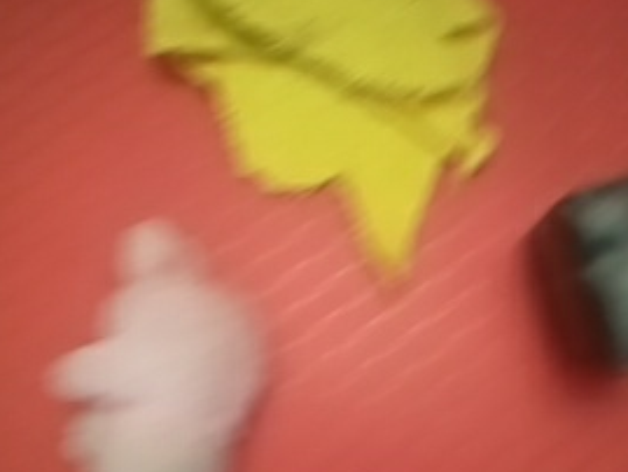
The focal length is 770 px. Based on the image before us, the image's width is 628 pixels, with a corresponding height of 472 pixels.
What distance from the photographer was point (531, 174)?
8.84 inches

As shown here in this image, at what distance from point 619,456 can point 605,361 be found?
0.05 metres

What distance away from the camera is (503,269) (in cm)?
21.8

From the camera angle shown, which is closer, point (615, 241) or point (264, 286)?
point (615, 241)

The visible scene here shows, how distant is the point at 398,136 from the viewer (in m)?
0.22

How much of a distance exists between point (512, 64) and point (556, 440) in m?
0.11

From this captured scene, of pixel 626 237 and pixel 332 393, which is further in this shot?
pixel 332 393

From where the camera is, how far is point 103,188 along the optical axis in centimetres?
22.8

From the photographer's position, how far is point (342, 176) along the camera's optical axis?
0.22 m

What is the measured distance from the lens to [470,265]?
0.22 meters

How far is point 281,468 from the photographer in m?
0.21

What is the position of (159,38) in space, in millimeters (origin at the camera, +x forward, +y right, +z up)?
(229, -43, 55)

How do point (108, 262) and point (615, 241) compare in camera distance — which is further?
point (108, 262)

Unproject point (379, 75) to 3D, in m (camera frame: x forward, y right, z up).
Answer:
(0.220, 0.018, 0.044)

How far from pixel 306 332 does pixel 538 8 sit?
0.390 ft

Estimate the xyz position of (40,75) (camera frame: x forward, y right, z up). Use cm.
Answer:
(23.8, -8.0, 4.7)

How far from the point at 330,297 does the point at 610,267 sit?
8.0 centimetres

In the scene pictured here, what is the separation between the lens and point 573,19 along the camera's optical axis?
0.24m

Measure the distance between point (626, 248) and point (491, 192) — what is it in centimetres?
6.1

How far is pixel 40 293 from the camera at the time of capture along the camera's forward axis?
0.727ft

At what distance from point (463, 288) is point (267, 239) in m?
0.06
